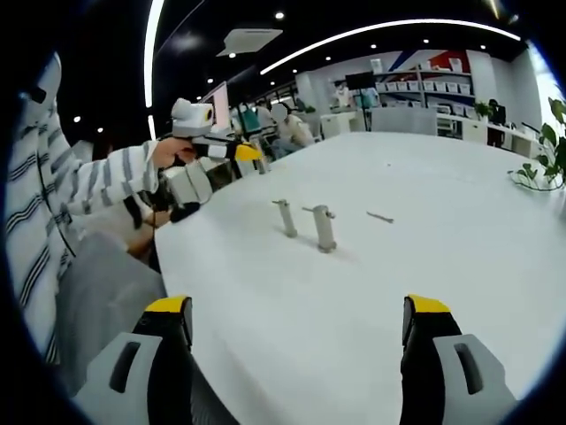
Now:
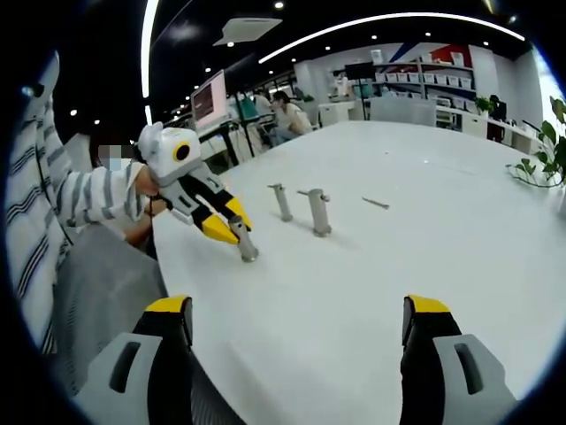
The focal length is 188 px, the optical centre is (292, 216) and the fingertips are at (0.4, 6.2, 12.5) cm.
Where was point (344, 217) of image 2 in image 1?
[348, 232]
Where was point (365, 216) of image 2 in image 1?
[369, 230]
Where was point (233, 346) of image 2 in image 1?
[236, 356]
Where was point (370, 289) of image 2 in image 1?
[374, 303]
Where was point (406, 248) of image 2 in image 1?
[410, 261]
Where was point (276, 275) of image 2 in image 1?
[280, 290]
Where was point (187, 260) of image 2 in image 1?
[189, 271]
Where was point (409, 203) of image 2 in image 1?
[412, 214]
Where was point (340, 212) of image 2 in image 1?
[345, 226]
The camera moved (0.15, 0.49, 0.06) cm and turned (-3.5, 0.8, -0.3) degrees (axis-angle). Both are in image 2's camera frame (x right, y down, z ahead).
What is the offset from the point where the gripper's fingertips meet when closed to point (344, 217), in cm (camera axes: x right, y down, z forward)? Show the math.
In image 1: (348, 232)
Lens distortion: small
Without the rotation = (348, 232) rotated by (3.5, -0.8, 0.3) degrees = (345, 221)
Parallax in y = 221 - 217 = 4 px, too small to triangulate
Estimated depth ≈ 27.8 cm
Right of the camera ≈ 7.9 cm
Down from the camera ≈ 0.1 cm
Offset = (right, down, depth) - fingertips = (7.9, 0.1, 27.8) - (0.4, 6.2, 12.5) = (7.5, -6.1, 15.3) cm
If I closed now, would that point be between the fingertips? no
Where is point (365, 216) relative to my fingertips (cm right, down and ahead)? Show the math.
In image 1: (369, 230)
Lens distortion: small
Without the rotation = (369, 230) rotated by (3.5, -0.8, 0.3) degrees = (366, 219)
Parallax in y = 219 - 216 = 3 px, too small to triangulate
Estimated depth ≈ 26.7 cm
Right of the camera ≈ 10.9 cm
Down from the camera ≈ 0.0 cm
Offset = (right, down, depth) - fingertips = (10.9, 0.0, 26.7) - (0.4, 6.2, 12.5) = (10.5, -6.2, 14.2) cm
If I closed now, would that point be between the fingertips? no
